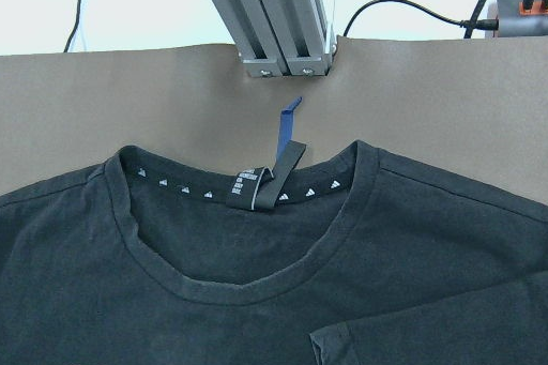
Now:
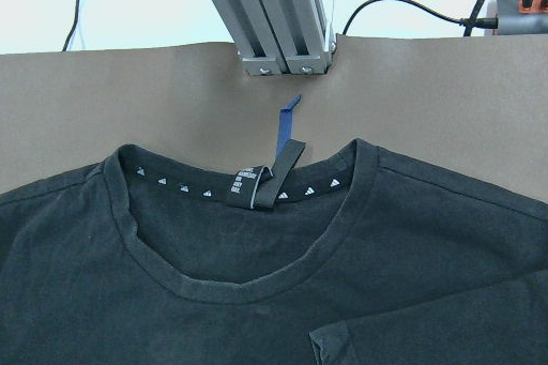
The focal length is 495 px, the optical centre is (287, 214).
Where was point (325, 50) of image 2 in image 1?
[326, 52]
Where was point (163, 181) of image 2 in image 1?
[164, 182]
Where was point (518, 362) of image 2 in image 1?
[518, 363]
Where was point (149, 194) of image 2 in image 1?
[150, 195]
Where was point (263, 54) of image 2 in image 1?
[264, 55]
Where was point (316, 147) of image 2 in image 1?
[317, 148]
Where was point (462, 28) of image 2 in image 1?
[463, 30]
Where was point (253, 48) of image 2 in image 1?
[253, 50]
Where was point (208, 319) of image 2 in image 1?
[208, 320]
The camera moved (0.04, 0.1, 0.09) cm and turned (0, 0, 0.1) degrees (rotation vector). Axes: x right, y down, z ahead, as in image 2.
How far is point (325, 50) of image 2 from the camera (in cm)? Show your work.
Match in image 1: (326, 52)
Lens distortion: small
With the camera's turn undone = (326, 52) rotated by (0, 0, -0.1) degrees = (326, 52)
Disparity in y = 52 - 50 = 2 px, too small to triangulate
Estimated depth ≈ 35.6 cm
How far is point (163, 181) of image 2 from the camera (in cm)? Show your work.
Match in image 1: (164, 182)
Lens distortion: small
With the camera's turn undone = (164, 182) rotated by (0, 0, -0.1) degrees = (164, 182)
Disparity in x = 164 - 163 = 1 px, too small to triangulate
Estimated depth ≈ 38.6 cm
